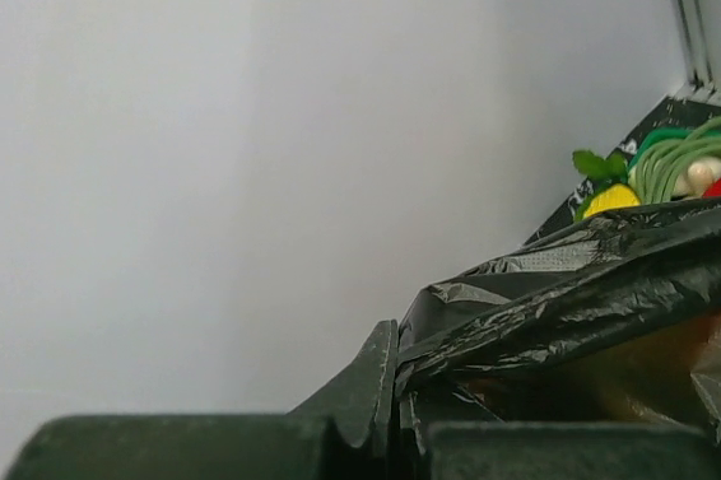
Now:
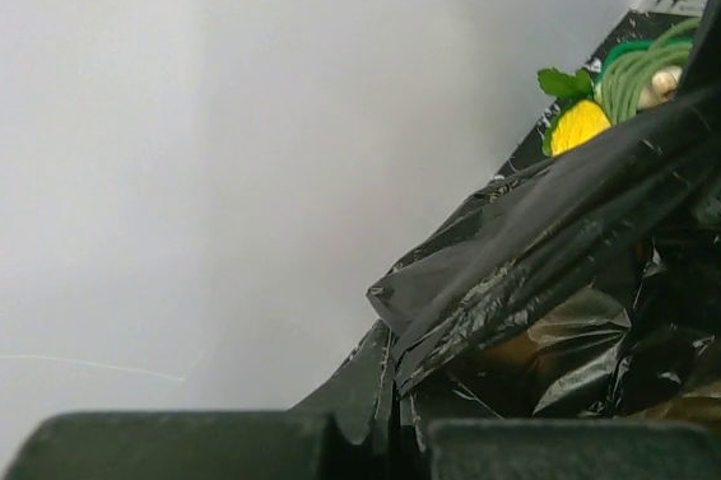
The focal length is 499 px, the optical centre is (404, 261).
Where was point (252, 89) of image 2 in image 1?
[294, 148]
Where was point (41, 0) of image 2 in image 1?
[109, 57]
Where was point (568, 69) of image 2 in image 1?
[603, 152]
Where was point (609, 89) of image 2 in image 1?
[644, 174]
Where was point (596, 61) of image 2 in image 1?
[632, 142]
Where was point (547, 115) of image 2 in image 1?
[578, 191]
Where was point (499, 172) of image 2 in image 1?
[527, 242]
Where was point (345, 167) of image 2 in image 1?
[375, 227]
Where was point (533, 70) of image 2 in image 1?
[568, 150]
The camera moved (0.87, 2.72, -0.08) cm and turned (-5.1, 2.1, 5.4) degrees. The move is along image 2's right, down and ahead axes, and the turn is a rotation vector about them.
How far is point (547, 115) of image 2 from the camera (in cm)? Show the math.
In image 1: (578, 191)
Lens distortion: small
Without the rotation = (578, 191) rotated by (5.1, -2.1, -5.4) degrees = (551, 131)
Parallax in y = 131 - 115 = 16 px
Pixels from centre = 131 - 261 = -130 px
Depth = (focal length * move down - pixels from centre * move ahead) / parallax = (499 * 2.72 - (-130) * (-0.08)) / 16 = (1357.28 - 10.4) / 16 = 1346.88 / 16 = 84.2 cm
